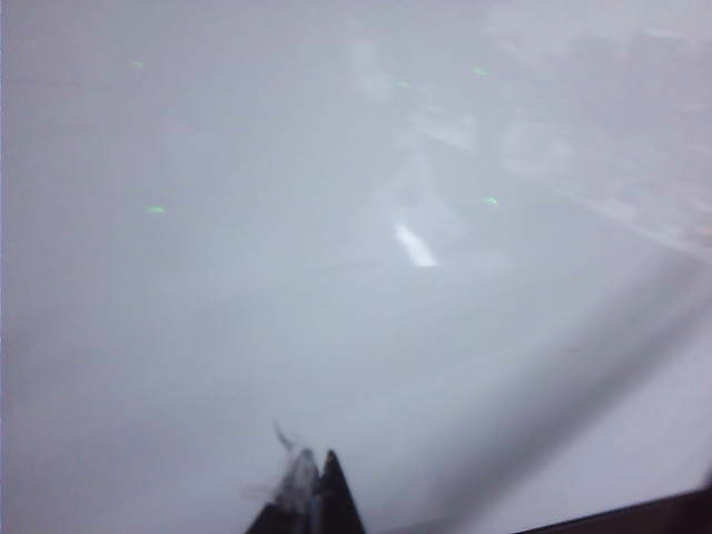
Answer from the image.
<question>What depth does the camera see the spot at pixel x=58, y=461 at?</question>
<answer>approximately 380 millimetres</answer>
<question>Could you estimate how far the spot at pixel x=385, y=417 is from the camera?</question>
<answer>approximately 446 millimetres</answer>
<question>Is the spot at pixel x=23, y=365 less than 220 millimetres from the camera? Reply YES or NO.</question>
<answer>NO</answer>
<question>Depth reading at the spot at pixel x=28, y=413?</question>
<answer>approximately 372 millimetres</answer>
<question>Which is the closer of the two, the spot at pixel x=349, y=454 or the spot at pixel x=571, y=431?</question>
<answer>the spot at pixel x=349, y=454</answer>
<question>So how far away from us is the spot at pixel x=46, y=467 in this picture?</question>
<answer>approximately 379 millimetres</answer>
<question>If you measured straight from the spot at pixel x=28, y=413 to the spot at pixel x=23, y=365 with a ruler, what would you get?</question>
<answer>approximately 35 millimetres</answer>
